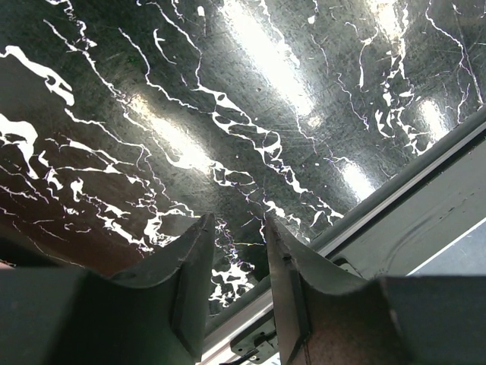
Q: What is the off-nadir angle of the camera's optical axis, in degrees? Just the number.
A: 29
